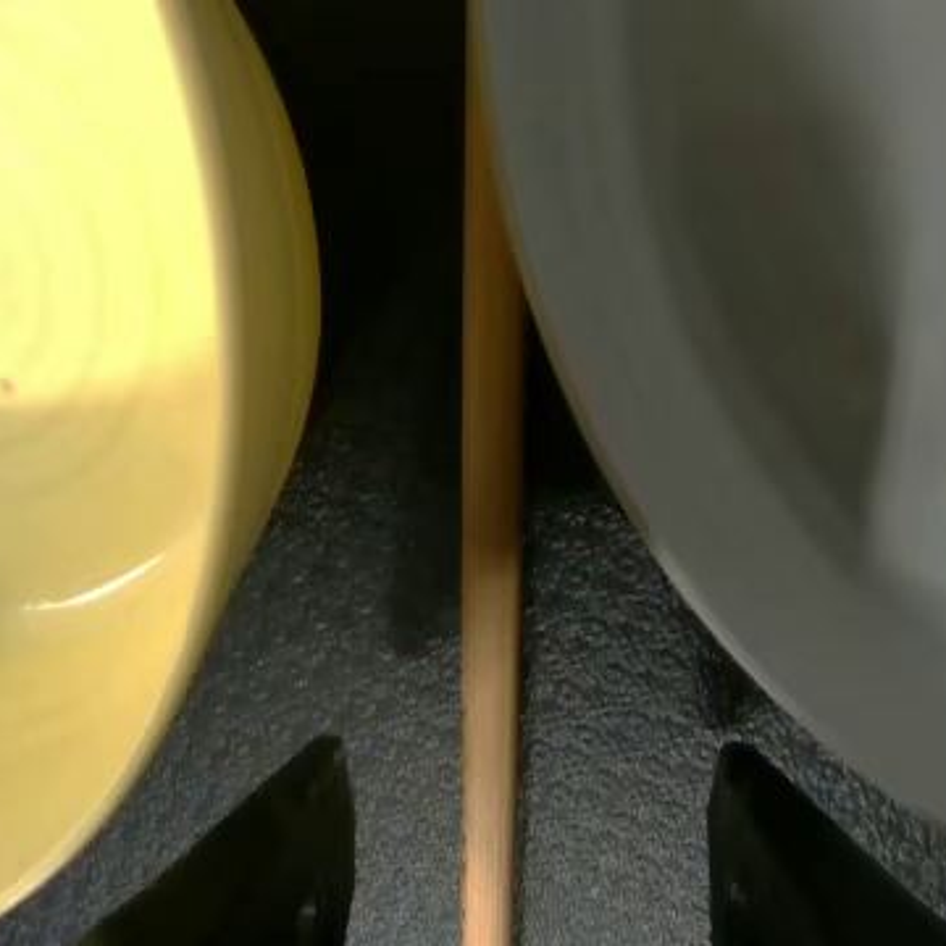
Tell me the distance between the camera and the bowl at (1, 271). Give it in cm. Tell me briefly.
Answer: It's roughly 10.2 cm from the lens.
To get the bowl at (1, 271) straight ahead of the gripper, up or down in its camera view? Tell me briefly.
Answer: Head up to aim at the bowl at (1, 271).
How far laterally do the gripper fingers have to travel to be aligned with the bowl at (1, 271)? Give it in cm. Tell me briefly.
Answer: Something like 6.2 cm to the left.
